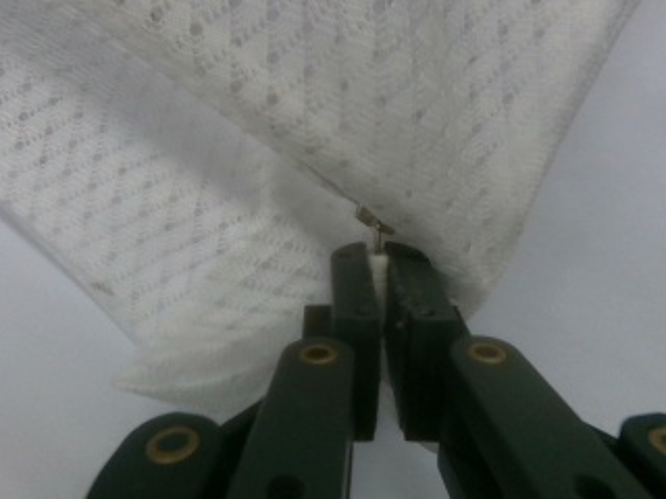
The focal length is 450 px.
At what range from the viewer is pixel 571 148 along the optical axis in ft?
0.494

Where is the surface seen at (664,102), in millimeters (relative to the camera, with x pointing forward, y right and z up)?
(154, 114, 50)

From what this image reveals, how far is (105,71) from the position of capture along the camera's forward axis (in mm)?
139

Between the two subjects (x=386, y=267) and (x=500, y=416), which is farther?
(x=386, y=267)

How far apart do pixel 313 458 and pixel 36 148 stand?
134 millimetres

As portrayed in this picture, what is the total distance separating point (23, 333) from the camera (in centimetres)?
13.6

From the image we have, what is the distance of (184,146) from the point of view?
0.444 ft

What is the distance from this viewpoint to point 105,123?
13.8 cm

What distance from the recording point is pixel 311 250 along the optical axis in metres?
0.127

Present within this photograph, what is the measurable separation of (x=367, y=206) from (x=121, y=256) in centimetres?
7.1

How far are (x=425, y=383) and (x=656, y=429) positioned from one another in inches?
1.27

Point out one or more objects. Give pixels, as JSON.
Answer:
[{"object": "mesh", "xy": [205, 186]}]

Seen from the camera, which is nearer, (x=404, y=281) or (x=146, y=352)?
(x=404, y=281)

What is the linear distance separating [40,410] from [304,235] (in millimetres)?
93

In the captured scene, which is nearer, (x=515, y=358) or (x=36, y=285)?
(x=515, y=358)

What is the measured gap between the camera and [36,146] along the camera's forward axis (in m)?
0.136

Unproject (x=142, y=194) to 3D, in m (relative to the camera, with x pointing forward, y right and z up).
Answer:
(0.133, -0.056, 0.016)

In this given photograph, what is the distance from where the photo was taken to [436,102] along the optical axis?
0.114 meters
